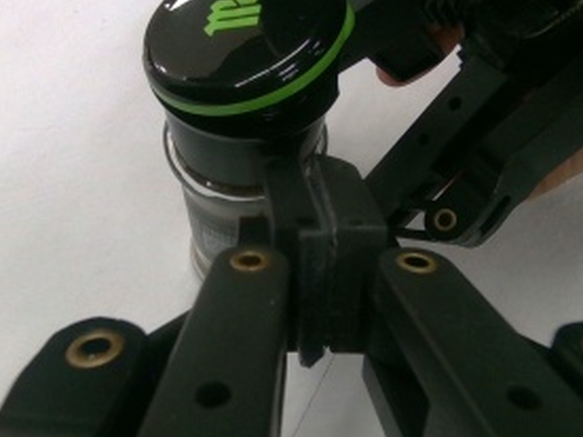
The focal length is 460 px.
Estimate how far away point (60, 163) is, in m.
0.201
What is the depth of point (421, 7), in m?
0.123
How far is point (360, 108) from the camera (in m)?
0.224
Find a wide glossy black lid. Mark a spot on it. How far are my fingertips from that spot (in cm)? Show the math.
Where the fingertips would meet: pixel (297, 216), depth ≈ 10.8 cm
Wide glossy black lid: pixel (243, 41), depth ≈ 8.6 cm
Forward = object depth - fingertip depth = 8.6 - 10.8 = -2.2 cm
Right of the fingertips ≈ -1.1 cm
Down from the fingertips ≈ -3.2 cm
Straight-line distance = sqrt(forward^2 + right^2 + down^2) = sqrt((-2.2)^2 + (-1.1)^2 + (-3.2)^2) = 4.0 cm
